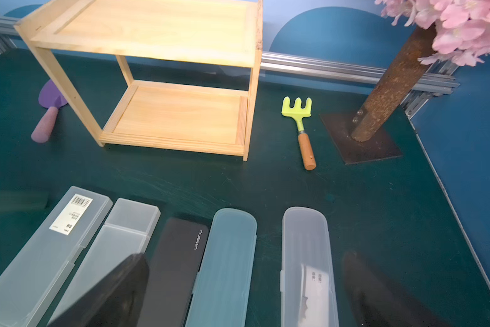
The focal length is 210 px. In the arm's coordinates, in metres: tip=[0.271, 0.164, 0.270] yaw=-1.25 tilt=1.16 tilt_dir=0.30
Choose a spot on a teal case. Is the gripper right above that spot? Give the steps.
Teal case: at (214, 325)
Where the gripper would land: (231, 314)
Gap right in the picture ≈ -0.022 m
Gap up in the picture ≈ -0.012 m
Picture right, in the arm's axes = (cos(yaw), sin(yaw)) = (cos(-1.25), sin(-1.25)) = (0.315, -0.949)
Picture up, in the arm's axes = (-sin(yaw), cos(yaw)) = (0.949, 0.315)
Move = gap right × picture right + gap up × picture up = -0.022 × (0.315, -0.949) + (-0.012) × (0.949, 0.315) = (-0.018, 0.017) m
Goal = tip + move = (0.271, 0.164) + (-0.018, 0.017) = (0.253, 0.181) m
Distance to move = √((-0.018)² + 0.017²) = 0.025 m
Lined up (within 0.02 m)? 0.025 ≥ 0.02, so no
